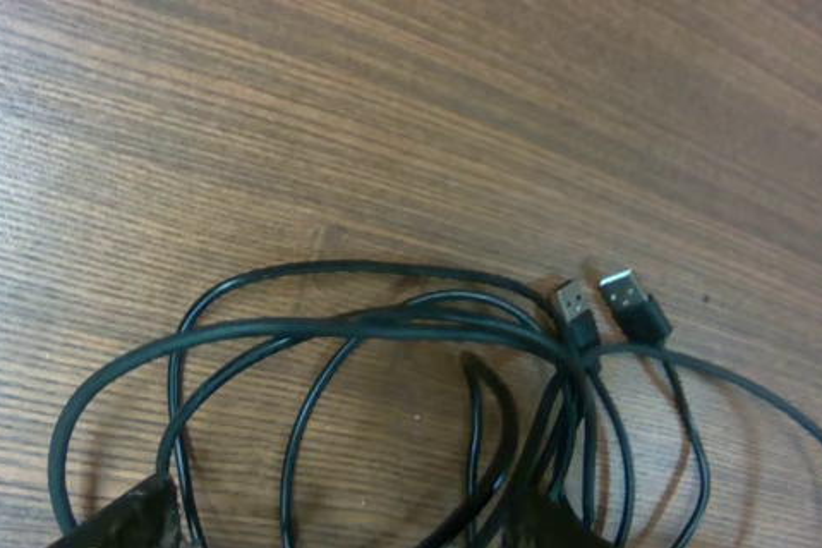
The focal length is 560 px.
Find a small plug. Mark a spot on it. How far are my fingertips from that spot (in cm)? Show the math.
Where the fingertips would meet: pixel (343, 508), depth ≈ 9.5 cm
Small plug: pixel (635, 310), depth ≈ 20.4 cm
Forward = object depth − fingertip depth = 20.4 − 9.5 = 10.9 cm
Right of the fingertips ≈ 10.6 cm
Down from the fingertips ≈ -3.4 cm
Total distance = √(forward² + right² + down²) = √(10.9² + 10.6² + (-3.4)²) = 15.6 cm
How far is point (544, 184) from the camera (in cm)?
19.8
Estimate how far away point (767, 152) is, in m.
0.229
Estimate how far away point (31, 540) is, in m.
0.154
